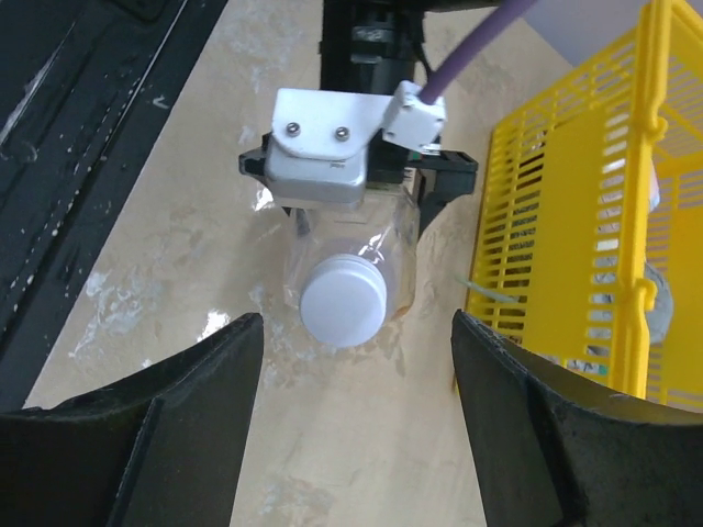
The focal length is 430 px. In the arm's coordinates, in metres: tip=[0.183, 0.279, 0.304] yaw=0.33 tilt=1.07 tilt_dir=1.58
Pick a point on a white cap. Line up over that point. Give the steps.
White cap: pixel (345, 293)
Spot straight below the gripper: (298, 320)
Error right in the picture ~ 0.016 m
Error up in the picture ~ 0.012 m
Picture right, in the arm's axes = (cos(yaw), sin(yaw)) = (cos(0.33), sin(0.33)) = (0.946, 0.324)
Picture up, in the arm's axes = (-sin(yaw), cos(yaw)) = (-0.324, 0.946)
Move = error right * picture right + error up * picture up = 0.016 * (0.946, 0.324) + 0.012 * (-0.324, 0.946) = (0.011, 0.017) m
Target = tip + move = (0.183, 0.279) + (0.011, 0.017) = (0.194, 0.296) m
Length of the move = sqrt(0.011**2 + 0.017**2) = 0.02025 m
Lined up before the move (within 0.02 m)? 0.02025 >= 0.02, so no
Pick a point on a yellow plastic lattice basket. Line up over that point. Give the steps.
Yellow plastic lattice basket: pixel (565, 242)
Spot straight below the gripper: (298, 320)
Error right in the picture ~ 0.317 m
Error up in the picture ~ 0.075 m
Picture right, in the arm's axes = (cos(yaw), sin(yaw)) = (cos(0.33), sin(0.33)) = (0.946, 0.324)
Picture up, in the arm's axes = (-sin(yaw), cos(yaw)) = (-0.324, 0.946)
Move = error right * picture right + error up * picture up = 0.317 * (0.946, 0.324) + 0.075 * (-0.324, 0.946) = (0.276, 0.174) m
Target = tip + move = (0.183, 0.279) + (0.276, 0.174) = (0.459, 0.453) m
Length of the move = sqrt(0.276**2 + 0.174**2) = 0.326 m
Lined up before the move (within 0.02 m)? 0.326 >= 0.02, so no
